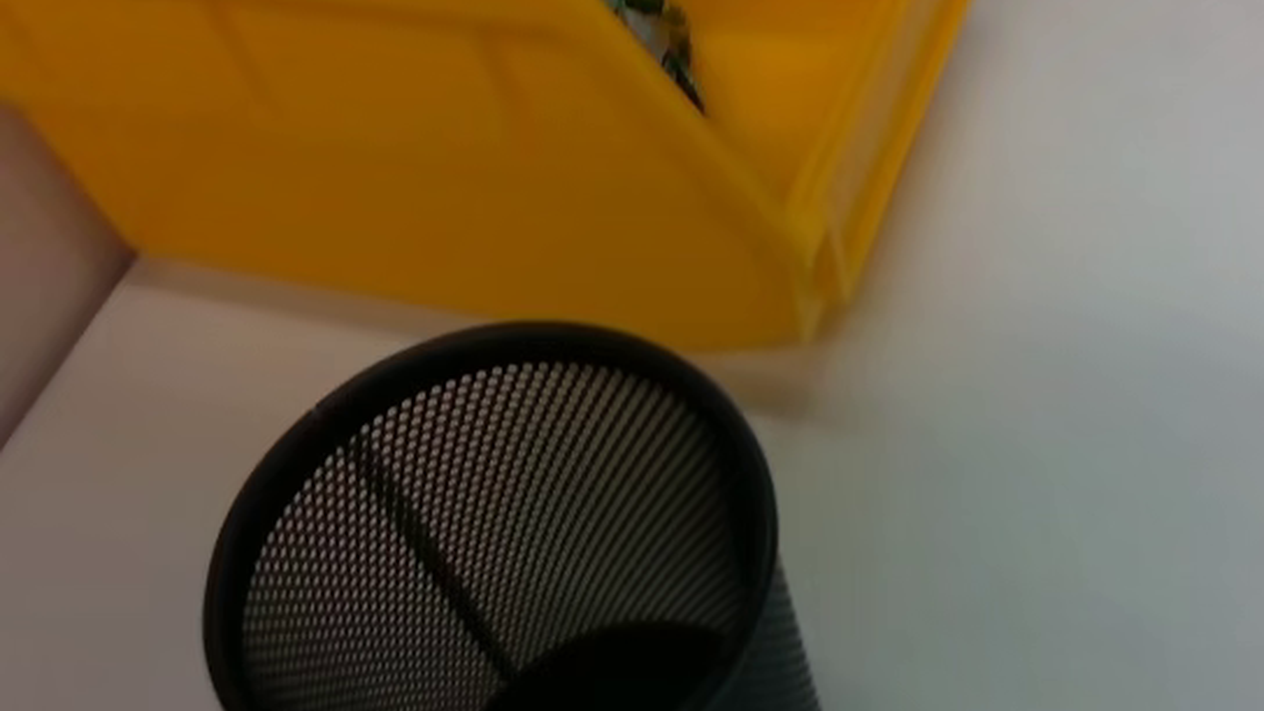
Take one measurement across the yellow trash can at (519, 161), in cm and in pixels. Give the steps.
Real size ≈ 21.8 cm
Opposite edges: (61, 161), (907, 161)
Size in the image = 907 − 61 = 846 px
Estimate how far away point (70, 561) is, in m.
0.347
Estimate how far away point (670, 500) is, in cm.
24.9
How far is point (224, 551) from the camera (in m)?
0.207
